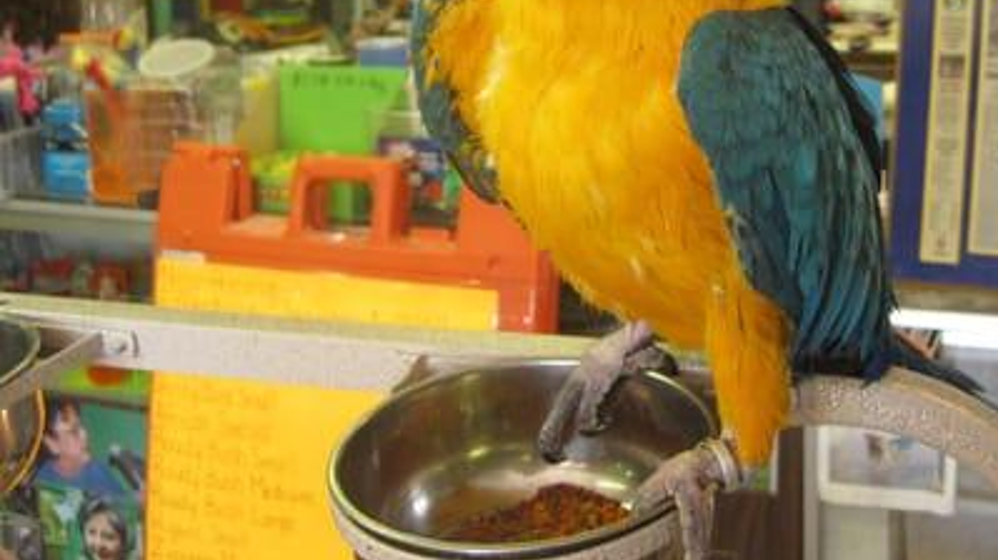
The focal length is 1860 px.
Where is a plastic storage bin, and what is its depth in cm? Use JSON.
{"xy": [136, 138], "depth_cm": 303.2}
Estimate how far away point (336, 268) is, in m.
2.638
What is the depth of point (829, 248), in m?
1.732
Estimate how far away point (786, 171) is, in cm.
170.3
